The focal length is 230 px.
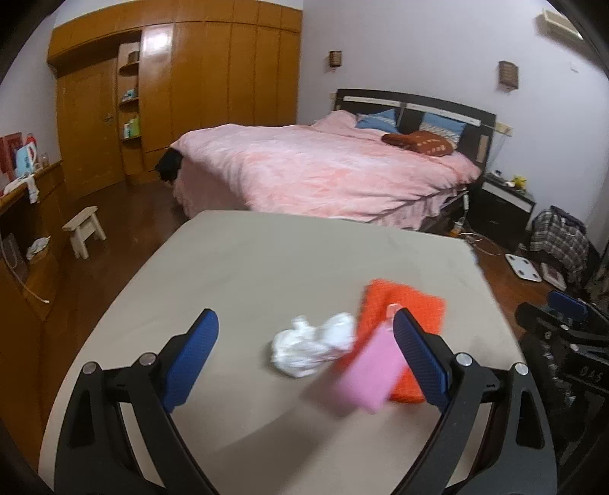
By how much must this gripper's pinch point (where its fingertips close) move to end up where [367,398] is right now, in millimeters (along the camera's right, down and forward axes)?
(44, 71, 8)

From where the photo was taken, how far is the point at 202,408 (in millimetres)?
158

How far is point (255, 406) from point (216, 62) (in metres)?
3.325

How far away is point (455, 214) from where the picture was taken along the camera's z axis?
1.434 meters

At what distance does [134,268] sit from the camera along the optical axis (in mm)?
1072

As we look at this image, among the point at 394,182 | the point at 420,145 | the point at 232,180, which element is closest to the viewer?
the point at 232,180

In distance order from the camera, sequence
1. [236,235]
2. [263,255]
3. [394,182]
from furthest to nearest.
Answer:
1. [394,182]
2. [236,235]
3. [263,255]

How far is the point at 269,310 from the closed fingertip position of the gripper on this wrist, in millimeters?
145

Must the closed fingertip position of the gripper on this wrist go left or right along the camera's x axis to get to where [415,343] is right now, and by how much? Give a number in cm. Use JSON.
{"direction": "right", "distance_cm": 4.6}

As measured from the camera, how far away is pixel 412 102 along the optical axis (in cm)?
184.6

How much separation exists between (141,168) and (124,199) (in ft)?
2.125

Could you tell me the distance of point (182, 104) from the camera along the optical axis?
2.137 m

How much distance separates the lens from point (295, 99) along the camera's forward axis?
3104 mm

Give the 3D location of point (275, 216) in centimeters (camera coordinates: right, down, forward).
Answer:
(-6.1, -6.6, 45.7)

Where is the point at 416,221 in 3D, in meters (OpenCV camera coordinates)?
(0.498, -0.130, 0.967)

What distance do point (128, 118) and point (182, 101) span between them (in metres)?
0.749

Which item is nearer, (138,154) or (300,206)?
(300,206)

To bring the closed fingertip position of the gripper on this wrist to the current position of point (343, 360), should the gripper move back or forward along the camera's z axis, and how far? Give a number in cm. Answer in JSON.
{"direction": "forward", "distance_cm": 7.9}

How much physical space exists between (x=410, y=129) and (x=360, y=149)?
1.211 meters

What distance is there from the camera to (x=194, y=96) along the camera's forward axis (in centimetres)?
217.4

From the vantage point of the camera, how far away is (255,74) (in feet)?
8.206

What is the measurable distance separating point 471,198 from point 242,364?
6.502 ft

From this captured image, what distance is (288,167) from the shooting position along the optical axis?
65.5cm

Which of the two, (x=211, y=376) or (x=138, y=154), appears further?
(x=138, y=154)

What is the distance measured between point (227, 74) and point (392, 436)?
3.406 m

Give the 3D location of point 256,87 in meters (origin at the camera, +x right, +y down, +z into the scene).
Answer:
(-0.690, -2.264, 2.632)

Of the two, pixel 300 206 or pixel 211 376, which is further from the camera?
pixel 300 206
